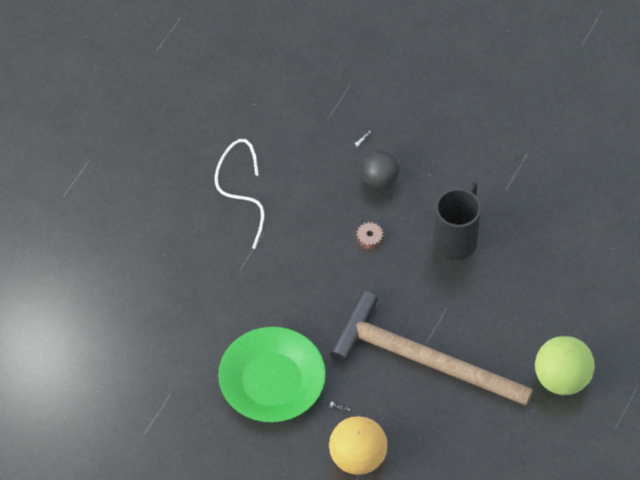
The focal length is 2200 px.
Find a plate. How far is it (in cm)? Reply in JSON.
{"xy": [271, 374], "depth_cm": 316.1}
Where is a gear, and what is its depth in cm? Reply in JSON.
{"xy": [365, 237], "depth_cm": 326.5}
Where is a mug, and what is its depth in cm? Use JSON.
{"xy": [457, 223], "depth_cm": 328.8}
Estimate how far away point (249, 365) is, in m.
3.17
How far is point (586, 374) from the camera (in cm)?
309.7
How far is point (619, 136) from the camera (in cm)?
337.1
